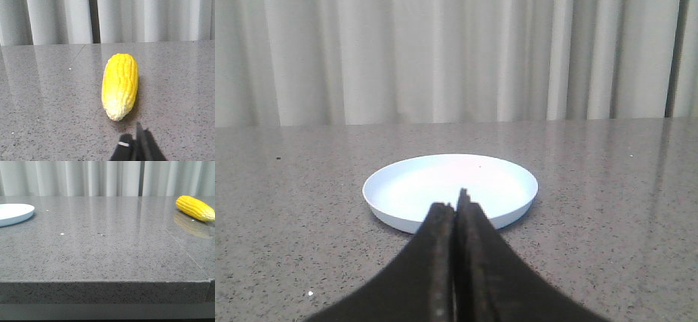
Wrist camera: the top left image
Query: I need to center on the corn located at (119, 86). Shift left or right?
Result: left
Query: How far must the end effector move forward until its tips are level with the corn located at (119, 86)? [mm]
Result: 235
